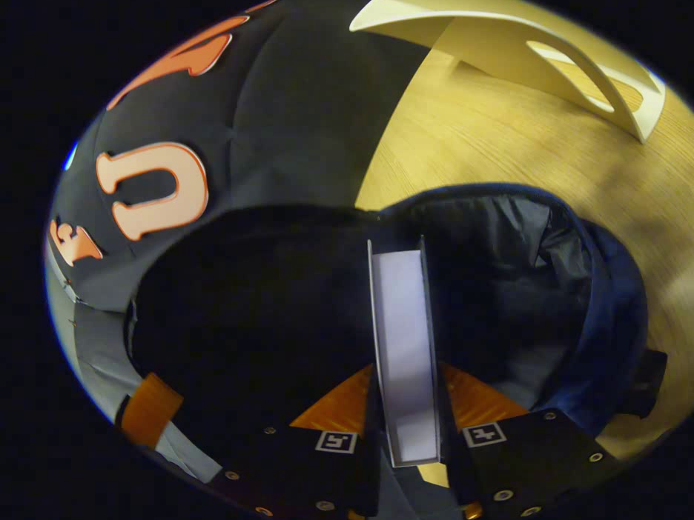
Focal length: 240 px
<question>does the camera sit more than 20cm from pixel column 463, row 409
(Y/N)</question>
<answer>N</answer>
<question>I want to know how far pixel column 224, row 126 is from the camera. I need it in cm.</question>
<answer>Roughly 33.3cm.</answer>
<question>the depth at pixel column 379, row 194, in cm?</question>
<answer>That's 47.6cm.</answer>
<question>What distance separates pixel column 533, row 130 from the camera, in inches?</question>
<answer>The depth is 5.4in.</answer>
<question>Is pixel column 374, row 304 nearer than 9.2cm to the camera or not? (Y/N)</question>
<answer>N</answer>
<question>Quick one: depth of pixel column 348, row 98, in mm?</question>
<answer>362mm or so.</answer>
